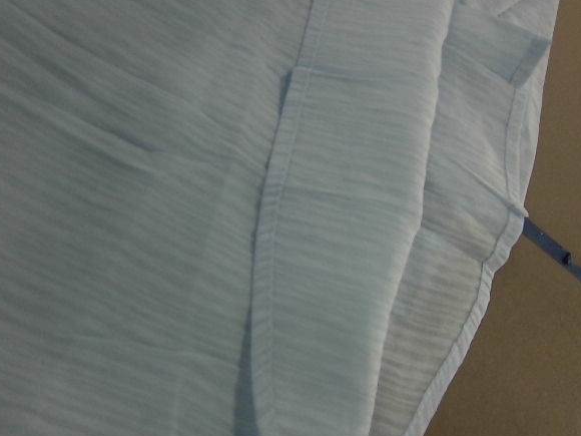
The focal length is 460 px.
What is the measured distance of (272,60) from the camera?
0.677 ft

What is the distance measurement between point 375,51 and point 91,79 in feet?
0.429

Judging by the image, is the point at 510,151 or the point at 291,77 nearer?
the point at 291,77

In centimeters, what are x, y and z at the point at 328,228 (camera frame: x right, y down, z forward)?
(1.5, 0.4, 19.1)

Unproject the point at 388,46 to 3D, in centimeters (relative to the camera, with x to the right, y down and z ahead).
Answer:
(4.8, -8.4, 22.8)

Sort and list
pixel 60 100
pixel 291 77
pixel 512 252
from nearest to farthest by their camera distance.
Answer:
pixel 60 100 → pixel 291 77 → pixel 512 252

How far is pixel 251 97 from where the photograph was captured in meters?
0.198

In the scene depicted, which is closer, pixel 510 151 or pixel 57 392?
pixel 57 392

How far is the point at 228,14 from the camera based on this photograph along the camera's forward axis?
204 millimetres

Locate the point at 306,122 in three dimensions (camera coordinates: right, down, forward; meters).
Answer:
(0.007, -0.042, 0.204)

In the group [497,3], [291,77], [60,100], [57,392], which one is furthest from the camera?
[497,3]

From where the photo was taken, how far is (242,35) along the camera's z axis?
0.668 feet

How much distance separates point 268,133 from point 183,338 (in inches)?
3.53

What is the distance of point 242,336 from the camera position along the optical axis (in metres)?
0.172

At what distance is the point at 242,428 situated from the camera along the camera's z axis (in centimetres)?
16.3

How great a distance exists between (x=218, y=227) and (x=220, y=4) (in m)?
0.101

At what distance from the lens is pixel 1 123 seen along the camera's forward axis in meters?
0.157

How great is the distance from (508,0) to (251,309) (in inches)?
10.03

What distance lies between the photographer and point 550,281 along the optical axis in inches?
9.49

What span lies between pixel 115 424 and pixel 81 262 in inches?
2.15

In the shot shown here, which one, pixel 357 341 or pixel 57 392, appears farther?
pixel 357 341

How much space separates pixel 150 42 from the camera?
0.186 m

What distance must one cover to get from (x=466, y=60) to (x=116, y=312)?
0.219 m
